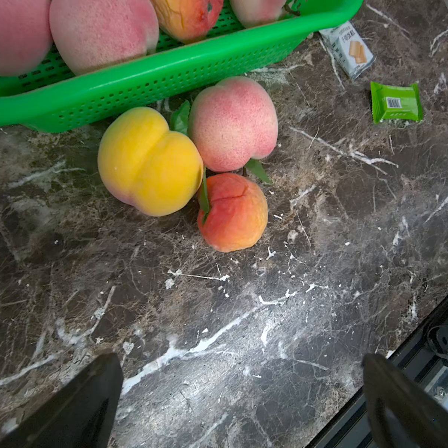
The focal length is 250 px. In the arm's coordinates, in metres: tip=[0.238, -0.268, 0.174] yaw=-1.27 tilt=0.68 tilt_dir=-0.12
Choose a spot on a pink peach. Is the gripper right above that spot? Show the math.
Pink peach: at (104, 33)
Spot straight below the gripper: (188, 302)
Offset right in the picture: about -0.074 m
Offset up in the picture: about 0.191 m
Picture right, in the arm's axes = (cos(yaw), sin(yaw)) = (cos(-1.27), sin(-1.27)) = (0.296, -0.955)
Picture up, in the arm's axes = (-sin(yaw), cos(yaw)) = (0.955, 0.296)
Move = offset right * picture right + offset up * picture up = -0.074 * (0.296, -0.955) + 0.191 * (0.955, 0.296) = (0.161, 0.127) m
Target = tip + move = (0.238, -0.268) + (0.161, 0.127) = (0.399, -0.141) m
Distance to move = sqrt(0.161^2 + 0.127^2) = 0.205 m
Lined up (within 0.02 m)? 0.205 >= 0.02, so no
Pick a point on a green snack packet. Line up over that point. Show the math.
Green snack packet: at (395, 101)
Spot straight below the gripper: (188, 302)
Offset right in the picture: about 0.276 m
Offset up in the picture: about 0.242 m
Picture right, in the arm's axes = (cos(yaw), sin(yaw)) = (cos(-1.27), sin(-1.27)) = (0.296, -0.955)
Picture up, in the arm's axes = (-sin(yaw), cos(yaw)) = (0.955, 0.296)
Move = offset right * picture right + offset up * picture up = 0.276 * (0.296, -0.955) + 0.242 * (0.955, 0.296) = (0.313, -0.192) m
Target = tip + move = (0.238, -0.268) + (0.313, -0.192) = (0.551, -0.460) m
Distance to move = sqrt(0.313^2 + (-0.192)^2) = 0.367 m
Lined up before the move (within 0.02 m)? 0.367 >= 0.02, so no
